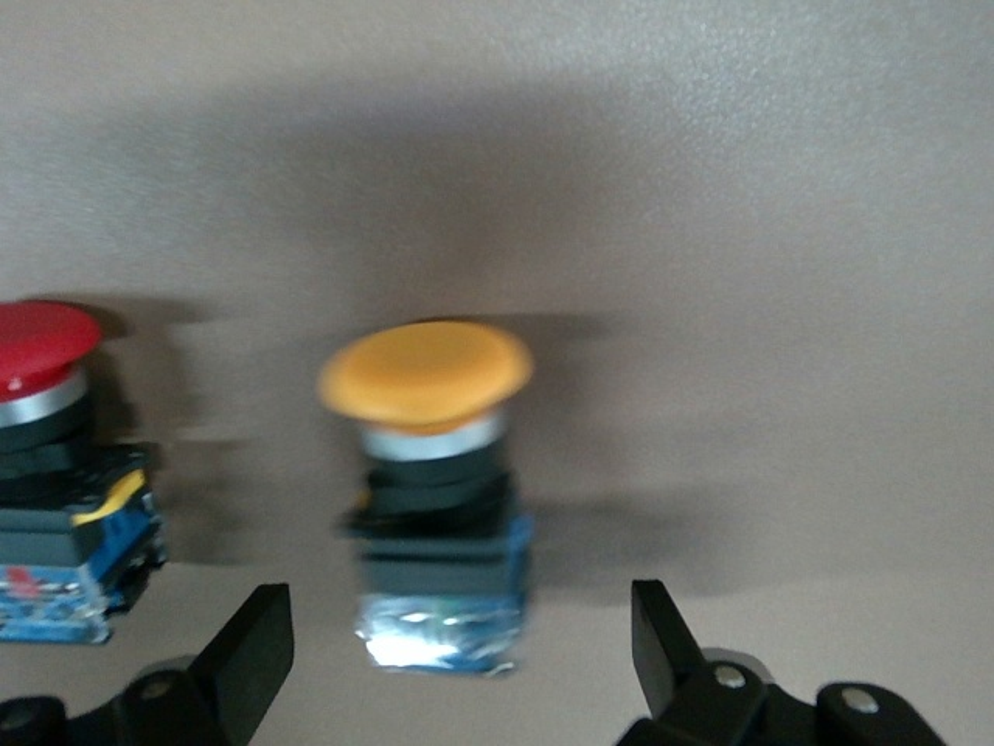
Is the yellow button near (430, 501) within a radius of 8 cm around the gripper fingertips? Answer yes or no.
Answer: Yes
